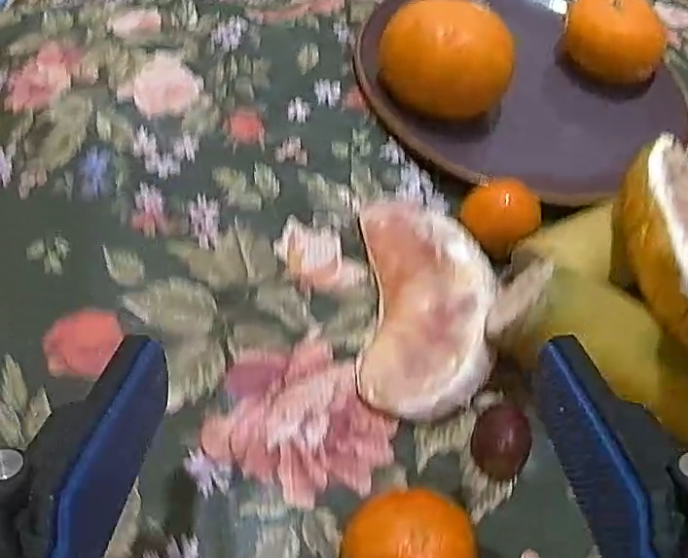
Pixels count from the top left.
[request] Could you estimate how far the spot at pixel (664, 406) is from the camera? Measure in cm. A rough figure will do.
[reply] I'd estimate 17cm.
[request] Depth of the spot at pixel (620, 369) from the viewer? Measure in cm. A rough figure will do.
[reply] The spot at pixel (620, 369) sits about 17cm away.
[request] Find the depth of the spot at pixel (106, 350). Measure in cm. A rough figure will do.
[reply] I'd estimate 19cm.
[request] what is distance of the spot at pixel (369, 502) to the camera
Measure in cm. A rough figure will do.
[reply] Looks like 16cm.
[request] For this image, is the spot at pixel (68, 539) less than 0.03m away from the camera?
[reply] no
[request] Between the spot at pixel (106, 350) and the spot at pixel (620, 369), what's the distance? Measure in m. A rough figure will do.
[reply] Roughly 0.16m.
